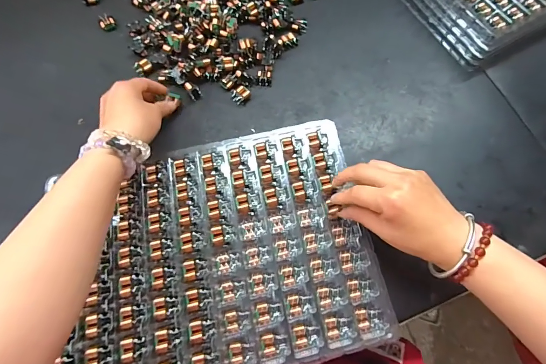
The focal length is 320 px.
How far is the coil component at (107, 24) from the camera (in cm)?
46.3
